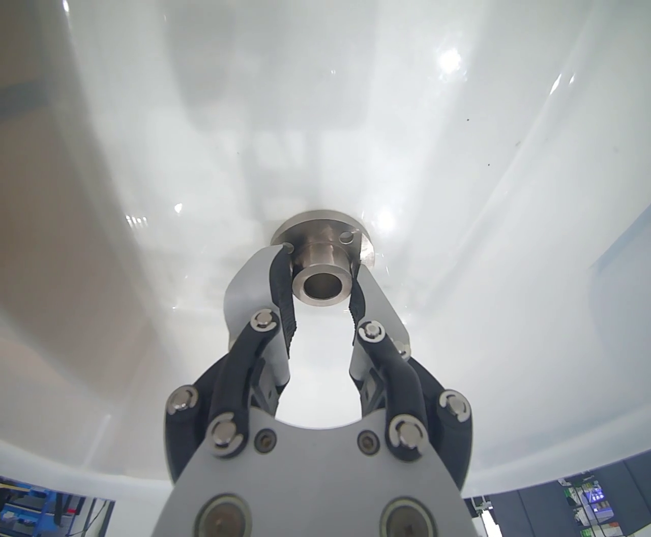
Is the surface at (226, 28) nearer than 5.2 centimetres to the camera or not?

Nope.

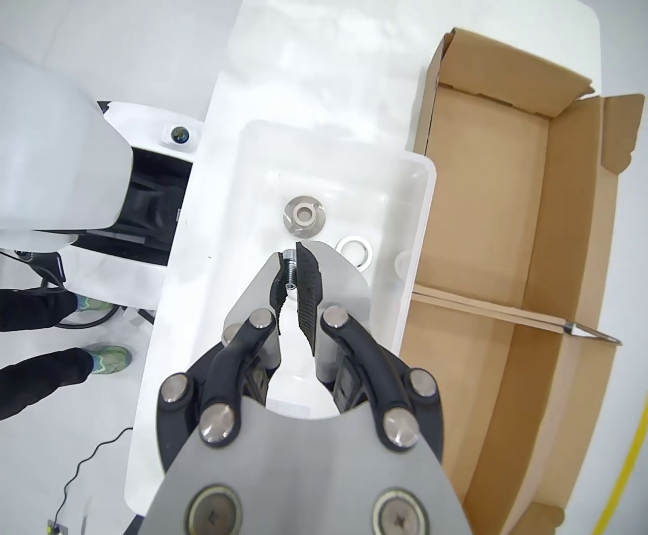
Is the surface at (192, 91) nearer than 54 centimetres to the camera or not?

Nope.

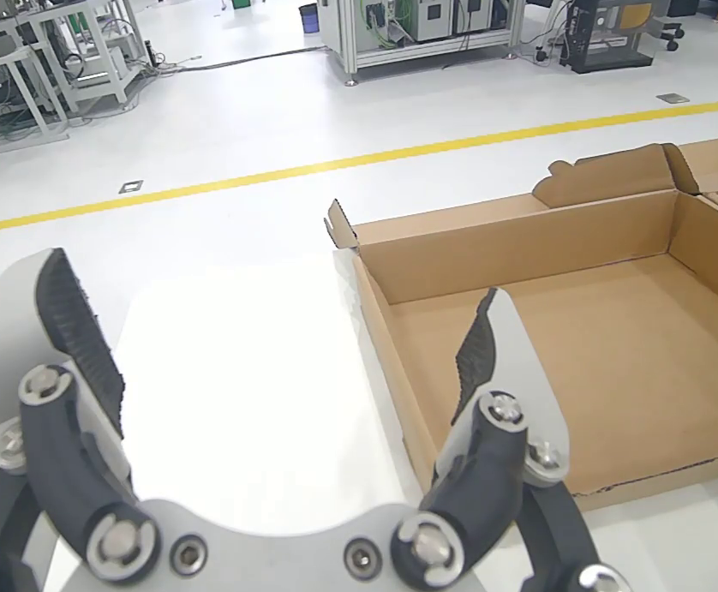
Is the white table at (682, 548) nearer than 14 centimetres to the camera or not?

Nope.

